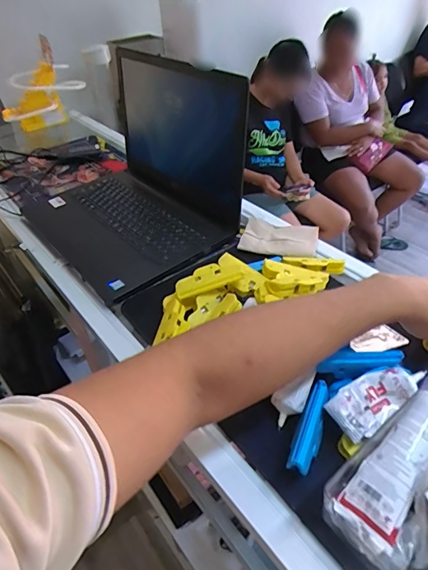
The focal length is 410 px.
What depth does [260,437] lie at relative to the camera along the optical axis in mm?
438

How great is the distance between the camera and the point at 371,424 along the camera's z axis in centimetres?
41.2

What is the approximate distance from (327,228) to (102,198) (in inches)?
51.50

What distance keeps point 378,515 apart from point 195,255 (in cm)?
44.5

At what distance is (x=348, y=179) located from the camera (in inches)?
76.37

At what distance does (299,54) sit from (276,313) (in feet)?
5.092

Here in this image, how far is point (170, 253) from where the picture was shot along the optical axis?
0.694 metres

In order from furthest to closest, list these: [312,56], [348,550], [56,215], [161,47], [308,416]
[312,56]
[161,47]
[56,215]
[308,416]
[348,550]

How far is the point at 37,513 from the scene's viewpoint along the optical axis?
189 millimetres

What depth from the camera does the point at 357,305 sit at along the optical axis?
0.377 m

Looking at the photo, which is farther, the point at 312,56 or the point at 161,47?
the point at 312,56

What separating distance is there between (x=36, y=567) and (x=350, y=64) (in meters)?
2.075

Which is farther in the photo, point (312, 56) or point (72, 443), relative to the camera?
point (312, 56)

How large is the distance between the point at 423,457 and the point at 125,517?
4.186 feet

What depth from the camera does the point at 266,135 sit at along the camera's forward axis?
1.787 meters

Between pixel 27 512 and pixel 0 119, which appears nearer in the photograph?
pixel 27 512

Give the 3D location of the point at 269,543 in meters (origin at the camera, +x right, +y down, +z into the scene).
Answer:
(0.051, 0.241, 0.378)

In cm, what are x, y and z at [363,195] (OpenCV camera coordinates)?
(71.2, -42.4, 192.7)

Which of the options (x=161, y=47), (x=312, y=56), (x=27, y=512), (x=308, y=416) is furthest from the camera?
(x=312, y=56)

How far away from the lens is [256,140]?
1.758m

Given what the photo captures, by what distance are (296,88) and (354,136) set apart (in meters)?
0.415

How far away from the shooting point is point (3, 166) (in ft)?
3.090

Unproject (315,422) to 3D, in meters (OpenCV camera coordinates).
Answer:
(0.104, 0.141, 0.416)
